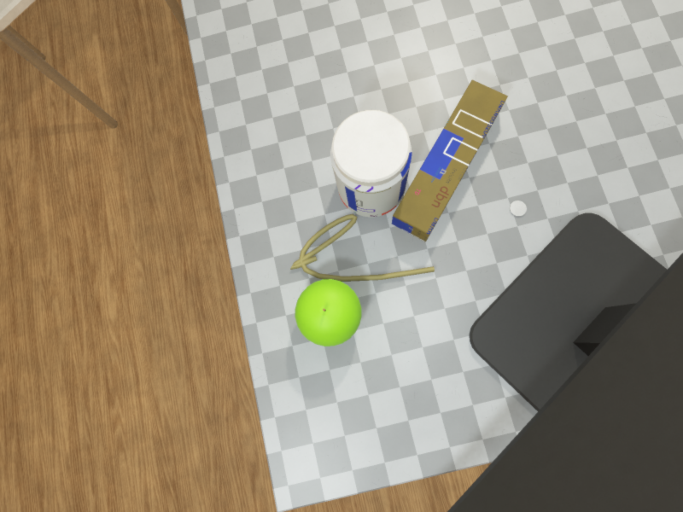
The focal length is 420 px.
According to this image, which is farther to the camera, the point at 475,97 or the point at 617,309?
the point at 475,97

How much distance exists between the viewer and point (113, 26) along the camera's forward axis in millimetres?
1440

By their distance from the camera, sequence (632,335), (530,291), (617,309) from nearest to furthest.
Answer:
(632,335) < (617,309) < (530,291)

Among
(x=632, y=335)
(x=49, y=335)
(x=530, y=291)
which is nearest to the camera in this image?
(x=632, y=335)

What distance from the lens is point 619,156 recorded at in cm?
52.1

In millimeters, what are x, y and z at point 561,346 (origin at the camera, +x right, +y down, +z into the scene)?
(246, 101, 474)

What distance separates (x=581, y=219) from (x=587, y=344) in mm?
148

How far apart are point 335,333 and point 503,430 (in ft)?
0.717

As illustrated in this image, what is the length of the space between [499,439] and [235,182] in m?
0.441

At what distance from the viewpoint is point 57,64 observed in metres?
1.427

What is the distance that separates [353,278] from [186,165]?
3.270 ft

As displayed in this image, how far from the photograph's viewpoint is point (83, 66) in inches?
55.82

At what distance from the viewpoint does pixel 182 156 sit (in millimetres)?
1326

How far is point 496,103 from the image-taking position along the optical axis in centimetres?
50.5

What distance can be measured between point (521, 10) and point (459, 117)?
203 mm

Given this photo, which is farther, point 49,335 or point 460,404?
point 49,335

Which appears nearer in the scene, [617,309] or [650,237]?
[617,309]

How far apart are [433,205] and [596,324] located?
21.8 centimetres

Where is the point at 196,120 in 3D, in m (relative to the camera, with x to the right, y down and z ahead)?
(-0.459, -0.429, 1.346)

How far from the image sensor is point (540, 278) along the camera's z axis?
1.608 feet

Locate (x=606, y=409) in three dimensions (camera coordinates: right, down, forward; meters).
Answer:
(0.186, 0.108, 0.298)

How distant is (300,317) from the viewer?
1.494ft

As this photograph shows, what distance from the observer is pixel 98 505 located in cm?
114.4
